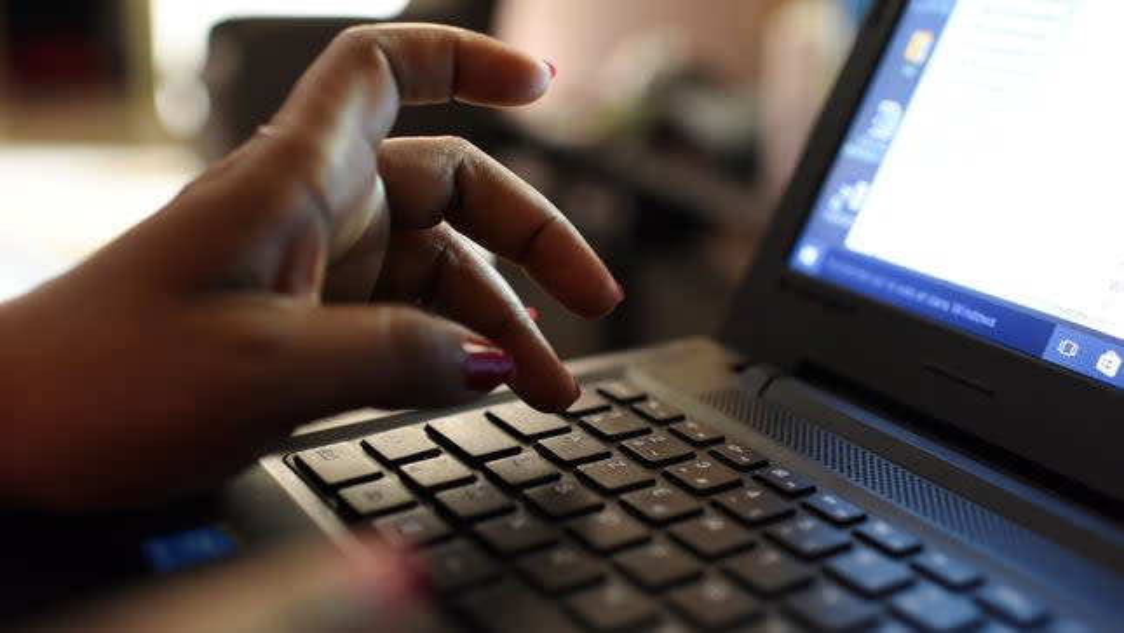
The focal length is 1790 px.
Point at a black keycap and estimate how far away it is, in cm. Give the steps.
Pixel: (473, 436)
Edges: (426, 426), (518, 449)
Size in pixels = sqrt((518 - 426)^2 + (449 - 426)^2) = 95 px
Real size ≈ 1.9 cm
Depth = focal length * real size / size in pixels = 1790 * 1.9 / 95 = 35.8 cm
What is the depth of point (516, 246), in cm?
38.3
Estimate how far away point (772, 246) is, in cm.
42.3
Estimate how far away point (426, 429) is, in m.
0.361
